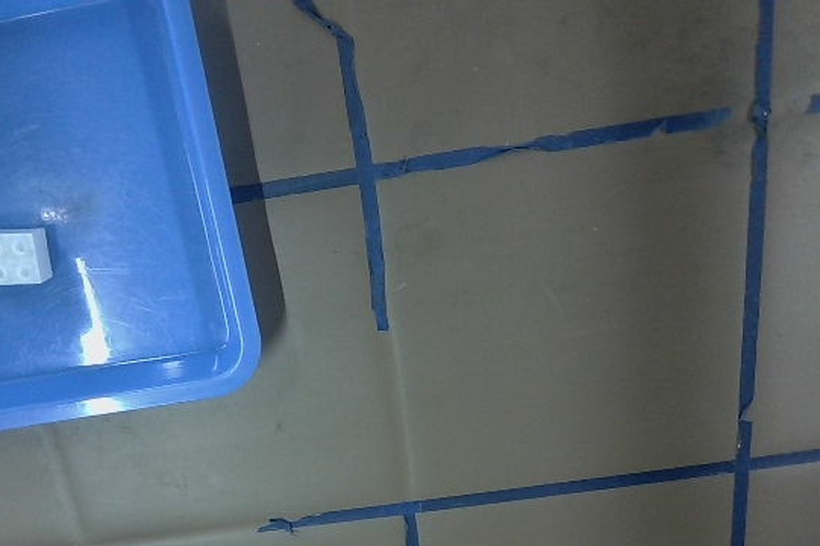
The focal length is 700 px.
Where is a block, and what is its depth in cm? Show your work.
Pixel: (17, 254)
Edge pixels: (15, 231), (18, 284)
Size in pixels = sqrt((18 - 15)**2 + (284 - 231)**2) = 53 px
True size ~ 3.3 cm
Distance = focal length * true size / size in pixels = 700 * 3.3 / 53 = 43.6 cm
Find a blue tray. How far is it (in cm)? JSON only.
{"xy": [53, 114], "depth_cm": 42.4}
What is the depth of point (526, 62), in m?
0.412
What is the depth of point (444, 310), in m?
0.465
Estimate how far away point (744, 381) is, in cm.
48.0
